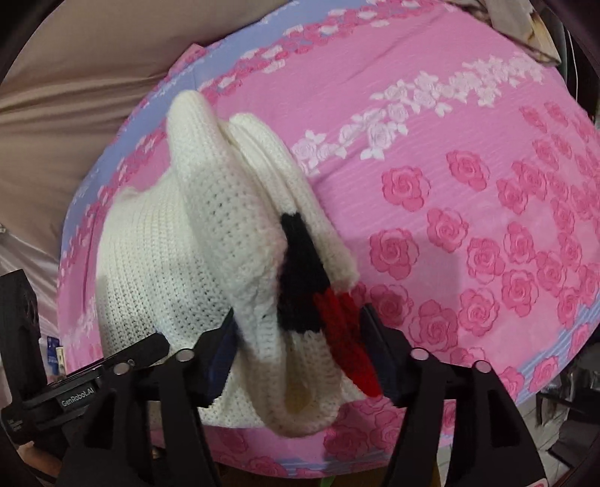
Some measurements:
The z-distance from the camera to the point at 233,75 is 270 mm.
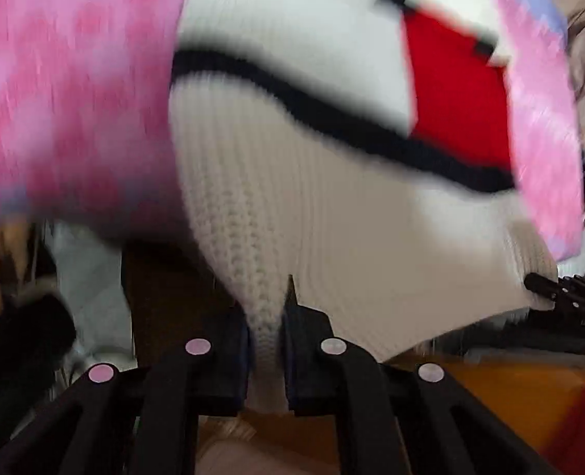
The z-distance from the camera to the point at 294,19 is 155 mm.
